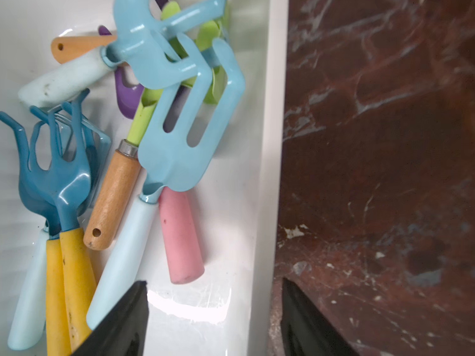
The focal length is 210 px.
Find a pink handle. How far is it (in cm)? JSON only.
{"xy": [184, 255], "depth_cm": 14.7}
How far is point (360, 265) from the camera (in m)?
0.14
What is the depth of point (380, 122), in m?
0.14
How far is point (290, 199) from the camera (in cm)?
15.3
